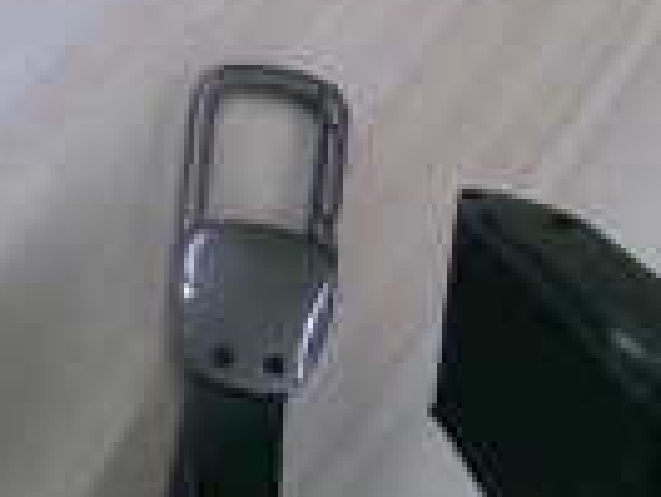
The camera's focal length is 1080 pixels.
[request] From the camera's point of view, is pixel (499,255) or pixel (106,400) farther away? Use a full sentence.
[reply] From the camera's viewpoint, the farther of pixel (106,400) and pixel (499,255) is pixel (106,400).
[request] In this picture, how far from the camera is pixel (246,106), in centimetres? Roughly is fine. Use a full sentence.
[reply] The z-distance from the camera to pixel (246,106) is 15 centimetres.
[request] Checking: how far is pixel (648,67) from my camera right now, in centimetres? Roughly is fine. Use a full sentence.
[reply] The photo places pixel (648,67) at a depth of 17 centimetres.
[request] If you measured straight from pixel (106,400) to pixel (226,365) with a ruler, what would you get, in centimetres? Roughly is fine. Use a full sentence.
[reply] Taking depth into account, pixel (106,400) and pixel (226,365) are 2 centimetres apart.
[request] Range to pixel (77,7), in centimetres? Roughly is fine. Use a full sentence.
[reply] Pixel (77,7) appears at a camera distance of 14 centimetres.
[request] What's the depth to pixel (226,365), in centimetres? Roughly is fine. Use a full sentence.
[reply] The estimated depth of pixel (226,365) from the camera is 14 centimetres.
